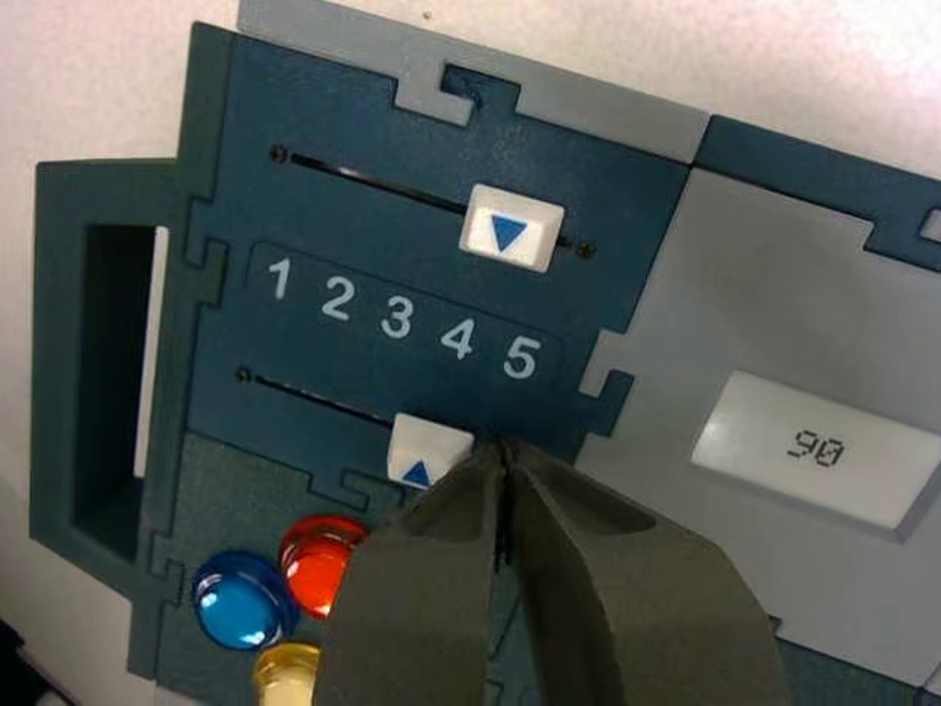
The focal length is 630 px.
Give an estimate of the overall length of the display near (x=819, y=449). Round it. 5 centimeters
how far between the red button near (x=322, y=562) and the display near (x=819, y=449)
Round it. 12 centimeters
Of the red button near (x=322, y=562) and the twin top slider near (x=510, y=234), which sits deeper in the scene? the red button
